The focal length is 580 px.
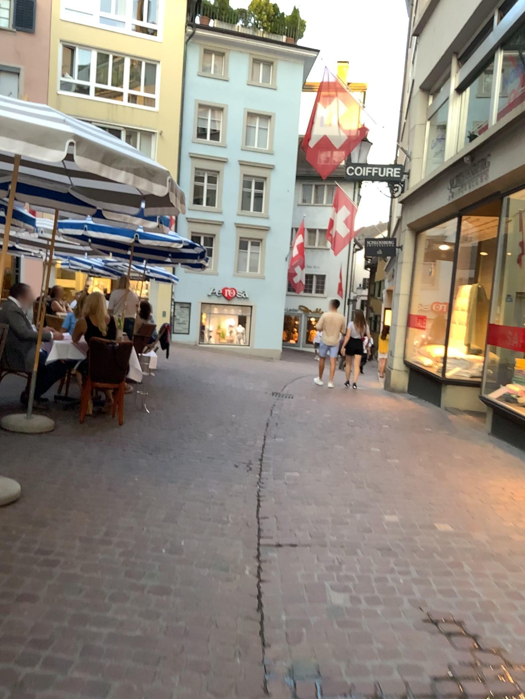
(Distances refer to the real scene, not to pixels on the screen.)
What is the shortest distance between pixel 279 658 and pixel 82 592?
3.06ft

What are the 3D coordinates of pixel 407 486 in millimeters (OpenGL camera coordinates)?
(1133, -1120, -4535)

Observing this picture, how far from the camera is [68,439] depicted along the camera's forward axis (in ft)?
16.3

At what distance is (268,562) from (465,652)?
111 centimetres

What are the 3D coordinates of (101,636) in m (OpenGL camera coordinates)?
(-0.63, -1.17, -2.31)

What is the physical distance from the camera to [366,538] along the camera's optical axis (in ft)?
11.7

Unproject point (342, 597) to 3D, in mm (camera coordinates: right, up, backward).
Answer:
(386, -1233, -2809)

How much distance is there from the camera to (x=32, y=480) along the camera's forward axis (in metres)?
3.92

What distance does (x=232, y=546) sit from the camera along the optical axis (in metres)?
3.33

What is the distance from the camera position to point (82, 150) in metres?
2.75

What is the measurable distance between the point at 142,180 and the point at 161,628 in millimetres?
2077

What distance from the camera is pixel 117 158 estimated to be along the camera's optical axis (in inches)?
111

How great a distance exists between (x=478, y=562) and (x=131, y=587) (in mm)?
1905

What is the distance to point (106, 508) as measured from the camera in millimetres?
3621

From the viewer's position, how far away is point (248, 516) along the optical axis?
3824 mm

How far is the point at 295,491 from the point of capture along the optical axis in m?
4.35
